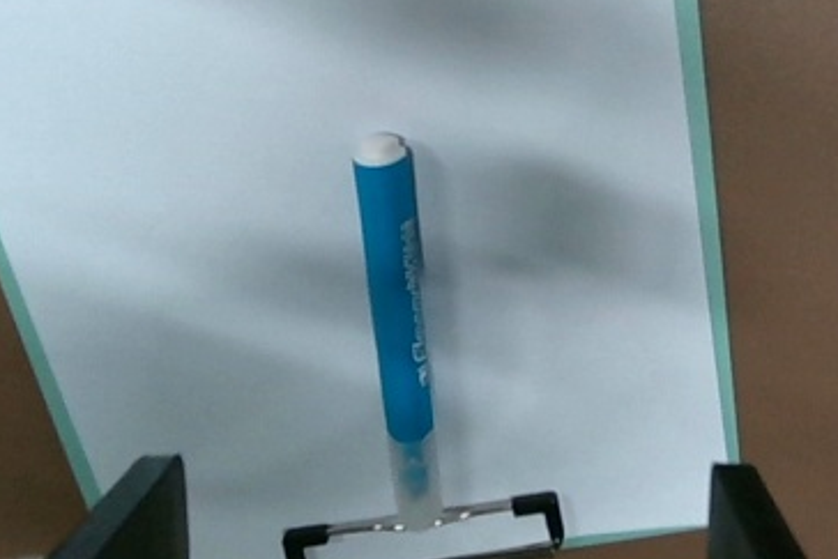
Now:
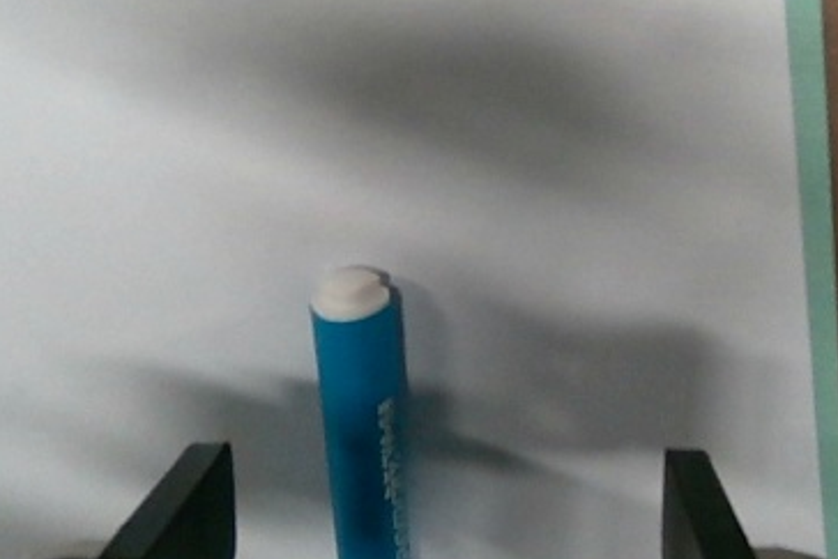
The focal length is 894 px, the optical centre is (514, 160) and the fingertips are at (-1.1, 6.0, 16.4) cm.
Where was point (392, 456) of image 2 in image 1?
[411, 260]
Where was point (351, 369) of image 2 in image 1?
[380, 202]
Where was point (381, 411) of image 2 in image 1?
[403, 229]
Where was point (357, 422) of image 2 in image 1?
[386, 239]
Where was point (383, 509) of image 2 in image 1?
[405, 298]
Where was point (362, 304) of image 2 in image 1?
[387, 156]
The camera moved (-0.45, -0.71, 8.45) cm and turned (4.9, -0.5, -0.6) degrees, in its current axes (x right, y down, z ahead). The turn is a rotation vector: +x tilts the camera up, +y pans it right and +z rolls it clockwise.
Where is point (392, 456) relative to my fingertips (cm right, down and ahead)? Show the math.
Match in image 1: (411, 260)
Lens distortion: small
With the camera's turn undone = (411, 260) rotated by (-4.9, 0.5, 0.6) degrees = (416, 337)
Shift in y = 337 - 456 = -119 px
Pixels from centre = 337 - 160 = 177 px
Depth = (focal length * move down - pixels from centre * move ahead) / shift = (894 * (-0.71) - 177 * 8.45) / (-119) = (-634.74 - 1495.65) / (-119) = -2130.39 / (-119) = 17.9 cm
Right of the camera = (x - centre x) * depth / focal length = (392 - 514) * 17.9 / 894 = -2.4 cm
Down from the camera = (y - centre y) * depth / focal length = (456 - 160) * 17.9 / 894 = 5.9 cm
From the fingertips = (right, down, depth) - fingertips = (-2.4, 5.9, 17.9) - (-1.1, 6.0, 16.4) = (-1.3, -0.1, 1.5) cm
Between the fingers? no
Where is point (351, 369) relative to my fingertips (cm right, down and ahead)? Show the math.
Match in image 1: (380, 202)
Lens distortion: small
With the camera's turn undone = (380, 202) rotated by (-4.9, 0.5, 0.6) degrees = (386, 278)
Shift in y = 278 - 369 = -91 px
Pixels from centre = 278 - 160 = 118 px
Depth = (focal length * move down - pixels from centre * move ahead) / shift = (894 * (-0.71) - 118 * 8.45) / (-91) = (-634.74 - 997.1) / (-91) = -1631.84 / (-91) = 17.9 cm
Right of the camera = (x - centre x) * depth / focal length = (351 - 514) * 17.9 / 894 = -3.3 cm
Down from the camera = (y - centre y) * depth / focal length = (369 - 160) * 17.9 / 894 = 4.2 cm
From the fingertips = (right, down, depth) - fingertips = (-3.3, 4.2, 17.9) - (-1.1, 6.0, 16.4) = (-2.2, -1.8, 1.5) cm
Between the fingers? no
